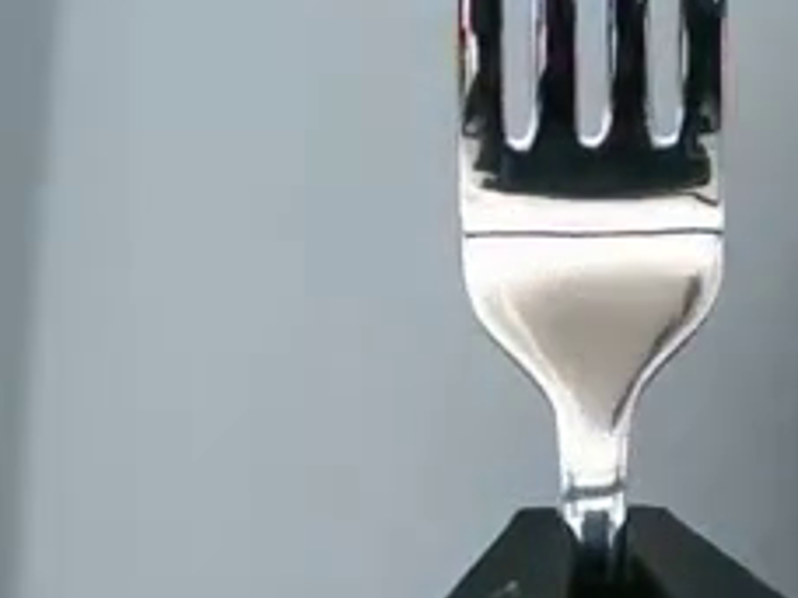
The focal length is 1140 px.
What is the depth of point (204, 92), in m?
0.193
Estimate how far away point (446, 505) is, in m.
0.172
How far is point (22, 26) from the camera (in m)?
0.184
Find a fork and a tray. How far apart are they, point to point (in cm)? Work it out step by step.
Fork: at (586, 208), depth ≈ 10.7 cm
Tray: at (197, 431), depth ≈ 18.0 cm
Gap across the image ≈ 6.0 cm
Depth gap = 18.0 - 10.7 = 7.3 cm
Straight-line distance = √(gap across the image² + depth gap²) = √(6.0² + 7.3²) = 9.4 cm
